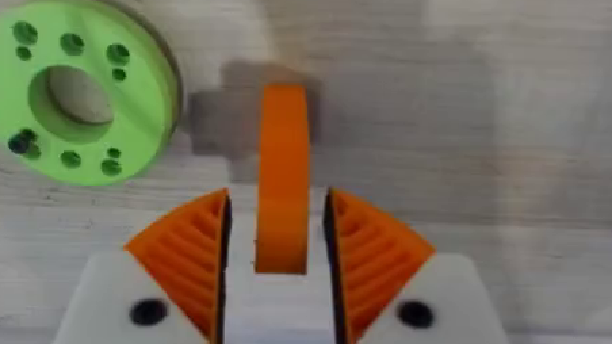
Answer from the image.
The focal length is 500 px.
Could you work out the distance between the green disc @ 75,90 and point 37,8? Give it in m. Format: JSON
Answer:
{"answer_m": 0.046}
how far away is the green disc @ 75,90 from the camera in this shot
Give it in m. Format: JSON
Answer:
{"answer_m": 0.232}
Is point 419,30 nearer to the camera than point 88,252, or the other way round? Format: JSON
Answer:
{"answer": "point 419,30"}
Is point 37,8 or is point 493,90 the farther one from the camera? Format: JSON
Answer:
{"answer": "point 493,90"}
